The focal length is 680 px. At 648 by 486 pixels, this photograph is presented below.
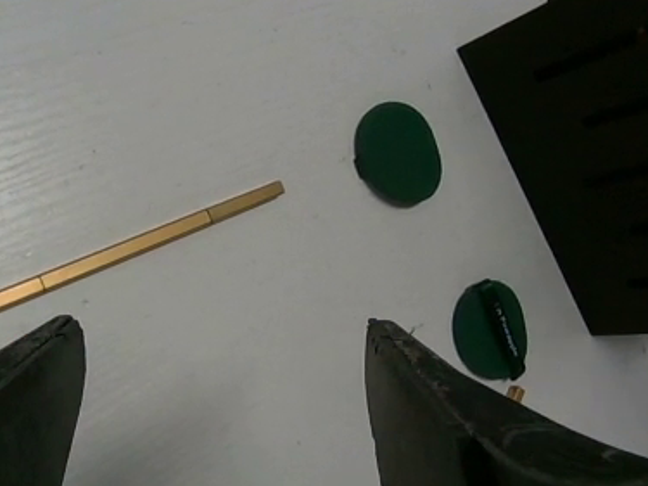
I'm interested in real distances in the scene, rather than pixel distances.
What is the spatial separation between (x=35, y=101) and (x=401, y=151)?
17.8 centimetres

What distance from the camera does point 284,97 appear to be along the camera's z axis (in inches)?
12.32

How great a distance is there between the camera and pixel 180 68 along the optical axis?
11.12 inches

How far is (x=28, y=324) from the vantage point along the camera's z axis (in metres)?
0.230

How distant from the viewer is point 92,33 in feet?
0.856

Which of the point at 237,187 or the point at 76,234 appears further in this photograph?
the point at 237,187

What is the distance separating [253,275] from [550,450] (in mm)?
218

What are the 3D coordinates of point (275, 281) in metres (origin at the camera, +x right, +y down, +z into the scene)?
(-0.022, 0.017, 0.296)

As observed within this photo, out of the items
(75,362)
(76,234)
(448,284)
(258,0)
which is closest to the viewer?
(75,362)

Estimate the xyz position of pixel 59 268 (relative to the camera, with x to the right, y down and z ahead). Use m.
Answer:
(-0.097, 0.009, 0.239)

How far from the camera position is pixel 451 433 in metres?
0.086

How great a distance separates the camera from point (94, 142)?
255 mm

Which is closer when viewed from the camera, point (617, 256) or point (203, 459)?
point (203, 459)

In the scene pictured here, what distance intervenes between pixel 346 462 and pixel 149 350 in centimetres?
10.7

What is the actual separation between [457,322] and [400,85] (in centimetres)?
12.5

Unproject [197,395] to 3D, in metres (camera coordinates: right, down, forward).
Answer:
(-0.050, 0.061, 0.265)

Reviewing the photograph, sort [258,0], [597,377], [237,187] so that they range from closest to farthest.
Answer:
[237,187] < [258,0] < [597,377]

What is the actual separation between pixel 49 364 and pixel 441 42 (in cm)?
31.6

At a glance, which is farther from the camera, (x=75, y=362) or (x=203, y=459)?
(x=203, y=459)

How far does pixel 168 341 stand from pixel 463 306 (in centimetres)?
16.4

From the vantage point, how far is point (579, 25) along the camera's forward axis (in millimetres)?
338

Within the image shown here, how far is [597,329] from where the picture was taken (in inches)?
16.46

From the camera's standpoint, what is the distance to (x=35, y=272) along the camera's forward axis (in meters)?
0.234
